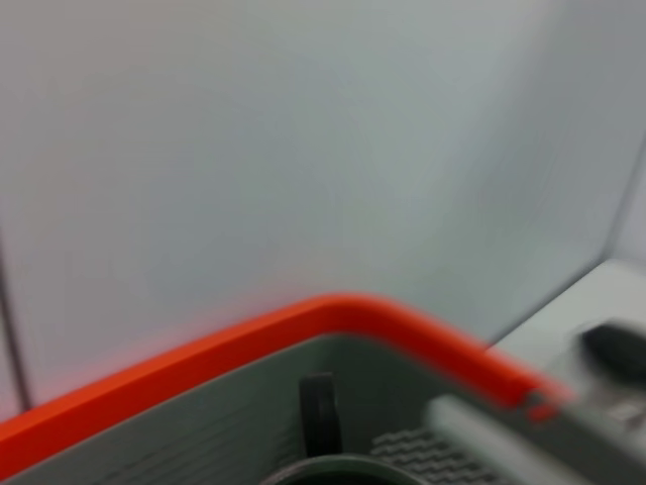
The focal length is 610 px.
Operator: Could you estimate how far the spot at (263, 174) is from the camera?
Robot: Depth: 30.2 centimeters.
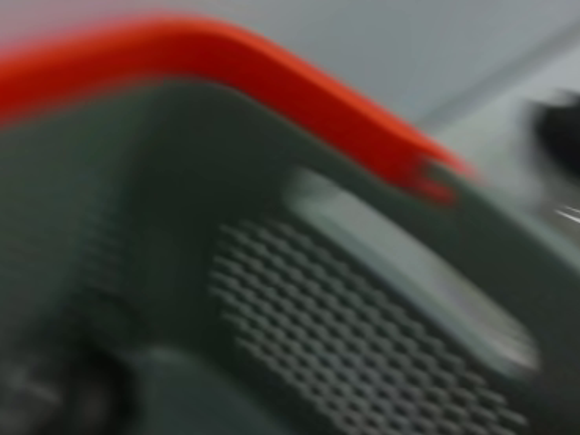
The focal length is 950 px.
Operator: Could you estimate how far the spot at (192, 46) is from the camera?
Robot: Depth: 40.0 centimeters.
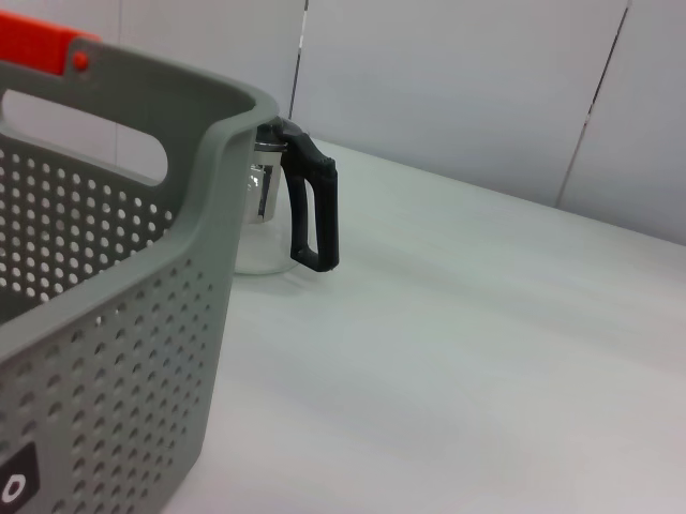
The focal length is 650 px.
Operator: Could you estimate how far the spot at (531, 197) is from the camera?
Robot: Depth: 86.0 centimeters.
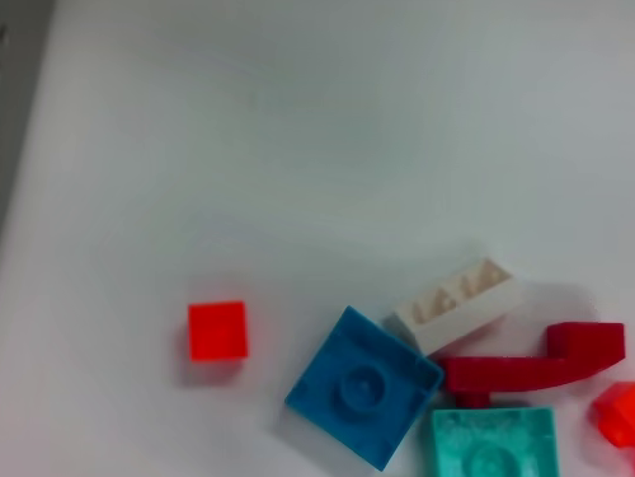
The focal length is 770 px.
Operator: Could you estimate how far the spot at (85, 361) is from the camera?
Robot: Depth: 21.8 centimeters.
